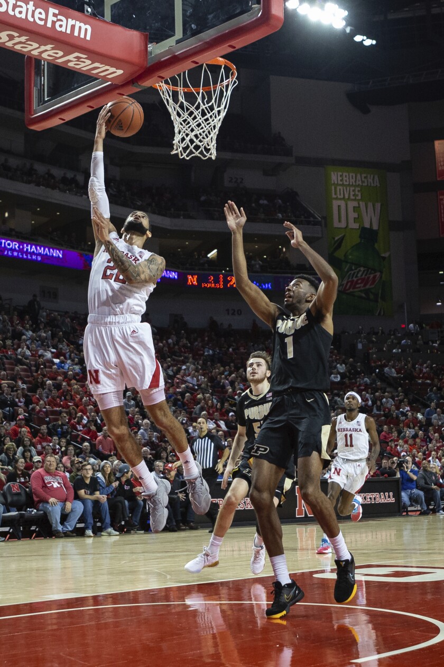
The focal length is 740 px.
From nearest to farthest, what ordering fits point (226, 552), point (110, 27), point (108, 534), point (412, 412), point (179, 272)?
point (110, 27) → point (226, 552) → point (108, 534) → point (412, 412) → point (179, 272)

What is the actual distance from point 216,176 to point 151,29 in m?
32.8

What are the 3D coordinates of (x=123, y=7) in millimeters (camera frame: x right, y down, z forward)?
(-773, -2554, 5789)

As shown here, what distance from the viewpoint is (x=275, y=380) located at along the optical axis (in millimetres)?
5711

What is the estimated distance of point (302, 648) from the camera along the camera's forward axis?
13.6 ft

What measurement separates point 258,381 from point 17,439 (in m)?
8.96

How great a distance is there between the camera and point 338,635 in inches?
175

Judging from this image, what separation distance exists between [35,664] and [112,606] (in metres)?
1.82

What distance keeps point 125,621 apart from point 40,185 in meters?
27.7

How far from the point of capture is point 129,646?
4254 mm

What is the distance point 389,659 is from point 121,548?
24.9ft

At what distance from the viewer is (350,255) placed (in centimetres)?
3747

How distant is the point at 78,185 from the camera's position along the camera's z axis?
32.5 metres

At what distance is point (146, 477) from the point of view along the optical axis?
19.8 ft

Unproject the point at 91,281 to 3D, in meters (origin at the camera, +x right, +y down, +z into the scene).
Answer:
(-1.05, -0.42, 5.94)

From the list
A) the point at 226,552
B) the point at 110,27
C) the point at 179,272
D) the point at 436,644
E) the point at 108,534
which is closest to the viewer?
the point at 436,644

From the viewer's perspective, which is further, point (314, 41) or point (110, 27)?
point (314, 41)

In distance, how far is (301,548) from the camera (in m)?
10.2

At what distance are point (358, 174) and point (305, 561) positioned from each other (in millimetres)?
32969

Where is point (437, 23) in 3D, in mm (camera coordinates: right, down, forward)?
(10663, -15283, 36469)

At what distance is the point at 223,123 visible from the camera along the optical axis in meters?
37.2

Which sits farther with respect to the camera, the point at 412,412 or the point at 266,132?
the point at 266,132

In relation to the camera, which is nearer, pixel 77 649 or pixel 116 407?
pixel 77 649
